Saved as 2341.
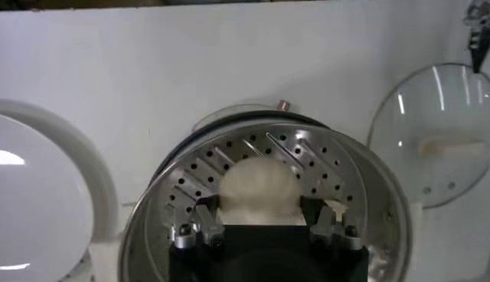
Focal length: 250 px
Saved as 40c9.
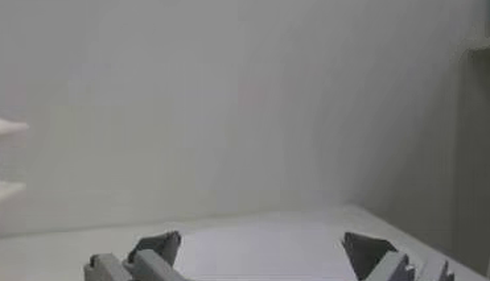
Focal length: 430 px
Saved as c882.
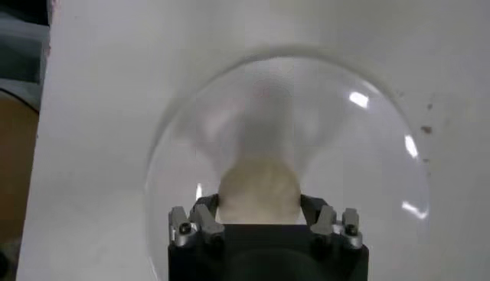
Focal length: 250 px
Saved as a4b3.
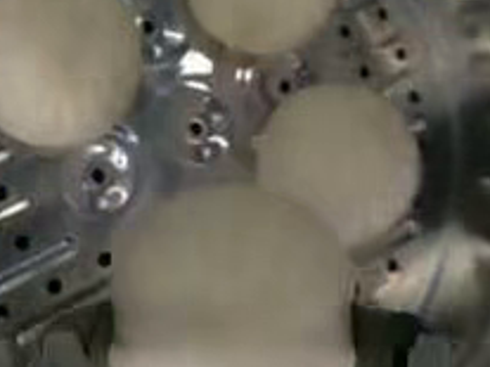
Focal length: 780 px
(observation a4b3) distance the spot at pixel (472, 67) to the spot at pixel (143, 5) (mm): 156
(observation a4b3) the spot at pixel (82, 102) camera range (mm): 300
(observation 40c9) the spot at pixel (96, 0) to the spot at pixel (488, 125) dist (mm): 761
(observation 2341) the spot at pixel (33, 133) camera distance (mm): 372
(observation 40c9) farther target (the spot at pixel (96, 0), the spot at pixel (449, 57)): spot at pixel (449, 57)
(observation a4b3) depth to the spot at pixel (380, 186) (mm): 334
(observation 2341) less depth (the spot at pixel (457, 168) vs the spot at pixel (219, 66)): spot at pixel (219, 66)
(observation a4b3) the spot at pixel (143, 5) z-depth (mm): 354
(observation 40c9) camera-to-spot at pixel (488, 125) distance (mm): 851
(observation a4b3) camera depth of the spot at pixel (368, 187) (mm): 333
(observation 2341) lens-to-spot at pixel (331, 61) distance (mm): 419
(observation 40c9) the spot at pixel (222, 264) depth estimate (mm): 537
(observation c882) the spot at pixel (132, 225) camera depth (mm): 285
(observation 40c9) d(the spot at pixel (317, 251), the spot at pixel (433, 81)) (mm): 447
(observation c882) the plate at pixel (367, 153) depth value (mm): 312
